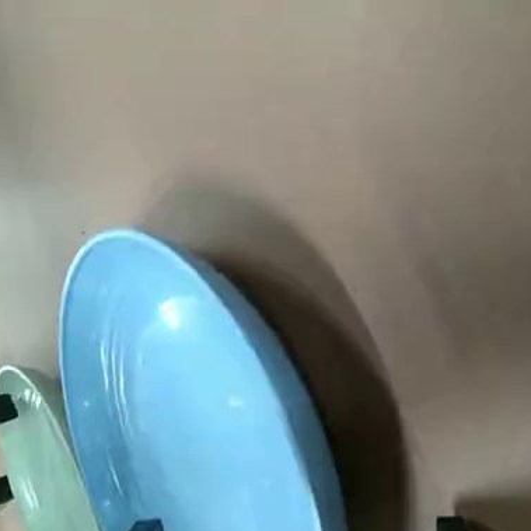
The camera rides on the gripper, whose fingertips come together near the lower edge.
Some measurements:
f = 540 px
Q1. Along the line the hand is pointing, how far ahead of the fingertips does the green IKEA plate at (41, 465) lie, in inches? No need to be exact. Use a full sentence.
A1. The forward distance from the fingertips along the approach axis to the green IKEA plate at (41, 465) is 8 in.

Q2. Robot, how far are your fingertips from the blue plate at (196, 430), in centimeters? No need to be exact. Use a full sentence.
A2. From the end effector fingertips to the blue plate at (196, 430) it is 8 cm.

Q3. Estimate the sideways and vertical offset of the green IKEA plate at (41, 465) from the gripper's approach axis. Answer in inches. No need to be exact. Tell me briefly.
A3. You'd move 8 in left and 2 in down.

